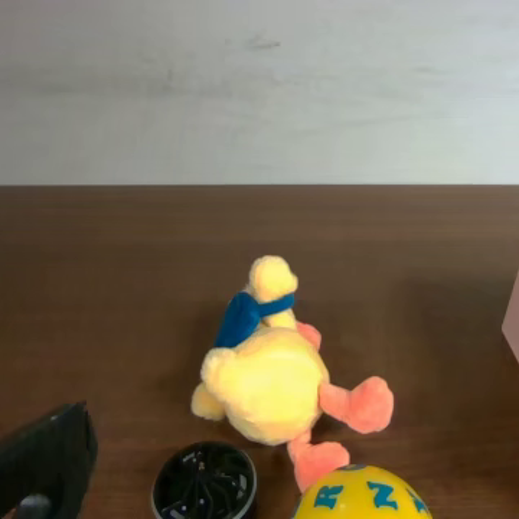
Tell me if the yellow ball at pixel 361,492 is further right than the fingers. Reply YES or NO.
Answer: YES
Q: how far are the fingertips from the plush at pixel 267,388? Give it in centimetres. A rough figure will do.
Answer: 17 centimetres, roughly.
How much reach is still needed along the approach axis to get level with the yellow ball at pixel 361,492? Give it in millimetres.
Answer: Approximately 58 millimetres.
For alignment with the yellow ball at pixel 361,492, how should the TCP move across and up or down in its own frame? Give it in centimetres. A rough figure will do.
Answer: Go 2 centimetres right and 10 centimetres down.
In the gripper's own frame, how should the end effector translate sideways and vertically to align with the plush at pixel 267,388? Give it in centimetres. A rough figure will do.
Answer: You'd move 3 centimetres left and 10 centimetres down.
